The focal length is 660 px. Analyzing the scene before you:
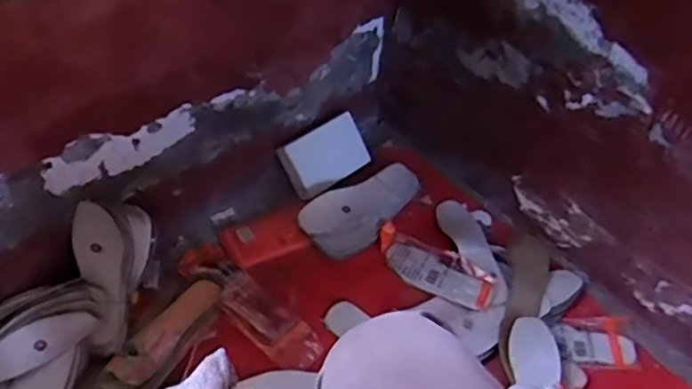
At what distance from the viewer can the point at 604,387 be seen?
37.85 inches

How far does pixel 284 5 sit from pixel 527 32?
0.36m

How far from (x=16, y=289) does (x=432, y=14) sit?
75.8 cm

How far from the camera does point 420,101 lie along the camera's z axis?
3.912ft

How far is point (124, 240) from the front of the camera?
36.99 inches

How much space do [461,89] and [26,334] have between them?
2.489 feet

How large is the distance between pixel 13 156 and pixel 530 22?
707mm

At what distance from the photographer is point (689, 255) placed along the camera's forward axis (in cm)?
91.8

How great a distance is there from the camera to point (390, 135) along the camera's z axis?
1.27 meters

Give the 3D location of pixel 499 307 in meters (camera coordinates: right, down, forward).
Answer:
(0.241, 0.178, 1.030)

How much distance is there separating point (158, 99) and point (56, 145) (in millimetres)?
149

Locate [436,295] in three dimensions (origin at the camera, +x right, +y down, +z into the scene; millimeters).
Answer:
(145, 162, 1052)

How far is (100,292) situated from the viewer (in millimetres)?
939

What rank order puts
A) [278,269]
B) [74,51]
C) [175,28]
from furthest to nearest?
[278,269]
[175,28]
[74,51]

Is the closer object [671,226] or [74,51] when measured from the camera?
[74,51]

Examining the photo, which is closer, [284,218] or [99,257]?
[99,257]

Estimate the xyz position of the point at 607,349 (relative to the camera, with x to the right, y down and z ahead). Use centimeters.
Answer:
(40.2, 23.8, 100.7)

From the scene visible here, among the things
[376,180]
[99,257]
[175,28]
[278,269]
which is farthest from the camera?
[376,180]

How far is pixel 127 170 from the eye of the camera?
3.055 feet

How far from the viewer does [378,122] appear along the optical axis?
4.226ft

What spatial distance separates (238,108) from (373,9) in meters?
0.28

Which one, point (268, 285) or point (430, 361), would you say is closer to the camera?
point (430, 361)

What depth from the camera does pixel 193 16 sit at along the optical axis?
0.85 meters
